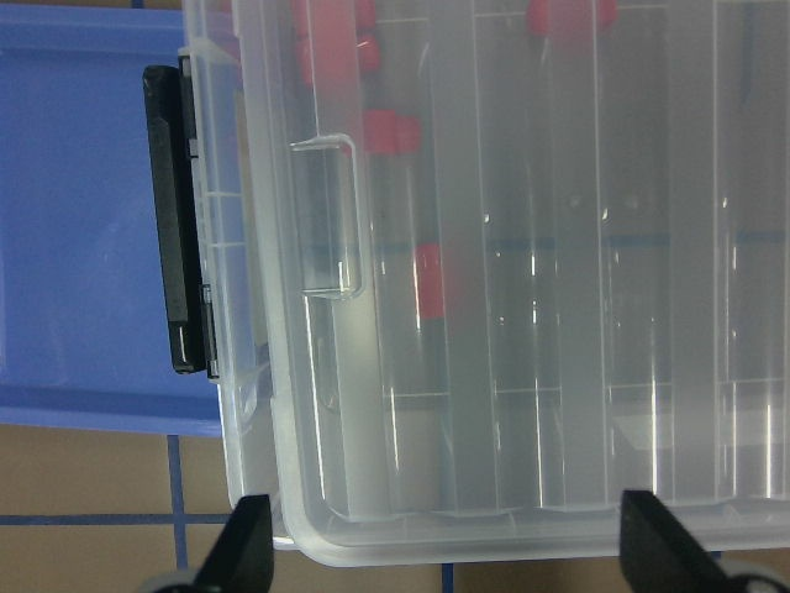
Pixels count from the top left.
Please say distance from gripper finger tip until the blue tray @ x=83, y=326.
Answer: 17.1 inches
